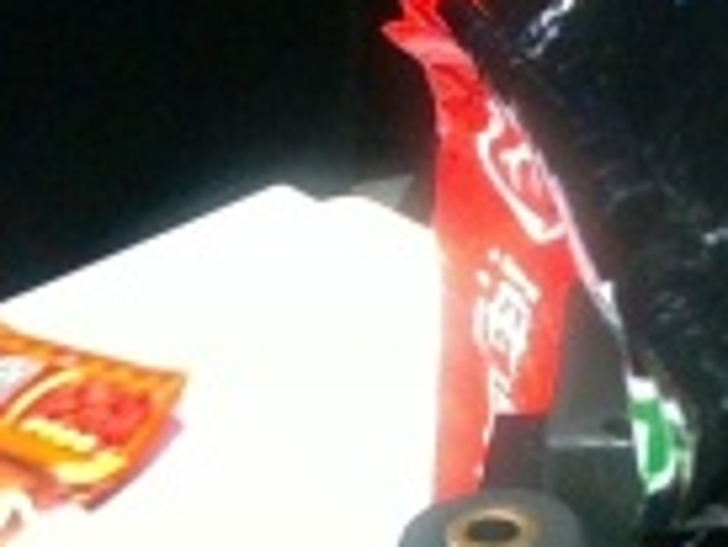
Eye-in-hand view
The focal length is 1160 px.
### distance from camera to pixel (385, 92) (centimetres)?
175.8

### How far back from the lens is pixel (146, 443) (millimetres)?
589

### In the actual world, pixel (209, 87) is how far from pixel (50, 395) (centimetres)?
97.7

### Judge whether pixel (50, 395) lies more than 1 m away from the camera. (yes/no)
No

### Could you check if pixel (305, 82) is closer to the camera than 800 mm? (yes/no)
No

